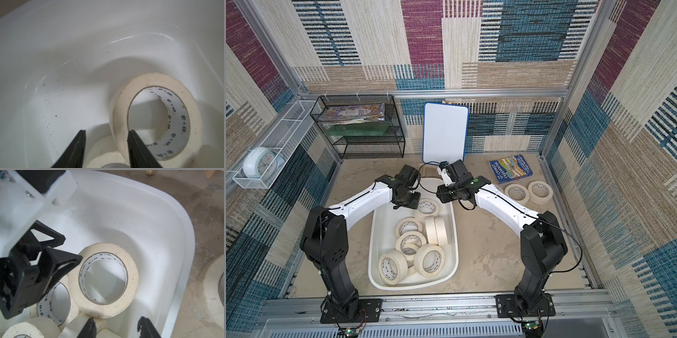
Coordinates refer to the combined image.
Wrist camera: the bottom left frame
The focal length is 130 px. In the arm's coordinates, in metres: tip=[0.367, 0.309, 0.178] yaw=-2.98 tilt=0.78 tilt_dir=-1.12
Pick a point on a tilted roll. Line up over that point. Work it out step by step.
Tilted roll: at (107, 249)
Where the gripper would land: (143, 305)
Offset right in the image ≈ -0.051 m
Offset up in the image ≈ 0.087 m
Image right, in the arm's axes = (cos(yaw), sin(yaw)) = (cos(-2.98), sin(-2.98)) = (-0.987, -0.161)
Image up, in the arm's axes = (-sin(yaw), cos(yaw)) = (0.161, -0.987)
Move = offset right * image right + offset up * image up = -0.051 * (-0.987, -0.161) + 0.087 * (0.161, -0.987) = (0.064, -0.078) m
Goal = tip + move = (0.367, 0.309) + (0.064, -0.078) = (0.431, 0.231) m
Length of the move = sqrt(0.064^2 + (-0.078)^2) = 0.101 m
Lined up already (within 0.02 m)? 0.101 >= 0.02, so no
